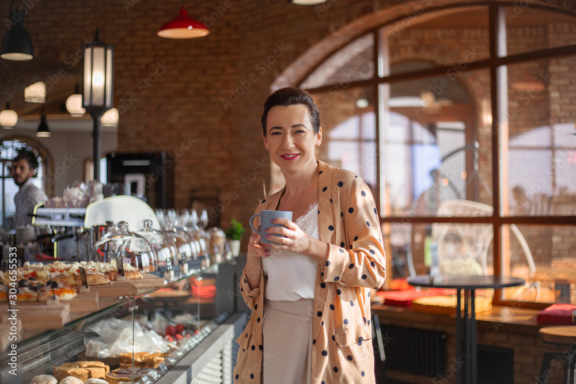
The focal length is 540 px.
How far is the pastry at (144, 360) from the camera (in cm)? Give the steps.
Edge pixels: (120, 354), (169, 355)
Real span: about 20.9 cm
Span in the image = sqrt((169 - 120)^2 + (355 - 354)^2) = 49 px
Depth = focal length * real span / span in the image = 540 * 20.9 / 49 = 230.3 cm
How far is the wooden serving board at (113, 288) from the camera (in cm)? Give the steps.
Edge pixels: (89, 289), (136, 288)
Real span: about 15.7 cm
Span in the image = sqrt((136 - 89)^2 + (289 - 288)^2) = 47 px
Depth = focal length * real span / span in the image = 540 * 15.7 / 47 = 180.4 cm
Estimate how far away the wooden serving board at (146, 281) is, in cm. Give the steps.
Edge pixels: (128, 280), (163, 279)
Real span: about 13.6 cm
Span in the image = sqrt((163 - 128)^2 + (280 - 279)^2) = 35 px
Depth = focal length * real span / span in the image = 540 * 13.6 / 35 = 209.8 cm
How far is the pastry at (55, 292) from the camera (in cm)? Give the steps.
Edge pixels: (37, 291), (76, 291)
Real span: about 11.2 cm
Span in the image = 76 - 37 = 39 px
Depth = focal length * real span / span in the image = 540 * 11.2 / 39 = 155.1 cm
